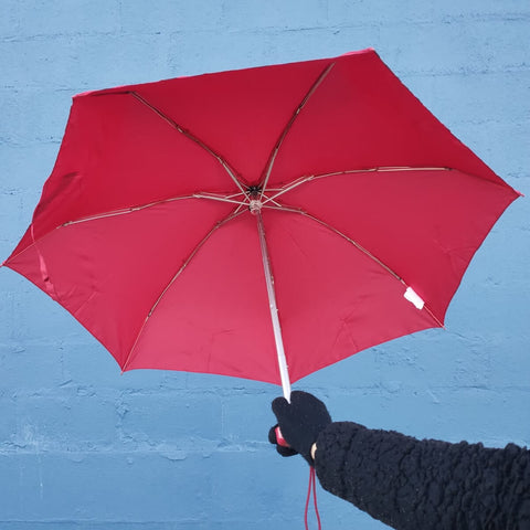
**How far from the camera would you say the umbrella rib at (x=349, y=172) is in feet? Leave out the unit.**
5.9

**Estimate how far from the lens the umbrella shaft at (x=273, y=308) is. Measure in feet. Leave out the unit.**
6.1

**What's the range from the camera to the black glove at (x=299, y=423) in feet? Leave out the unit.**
5.4

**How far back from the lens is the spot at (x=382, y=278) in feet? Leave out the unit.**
6.2

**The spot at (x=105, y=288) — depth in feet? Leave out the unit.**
6.0

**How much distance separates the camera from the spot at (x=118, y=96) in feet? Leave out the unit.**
5.3

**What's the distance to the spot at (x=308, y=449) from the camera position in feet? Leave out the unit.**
5.2

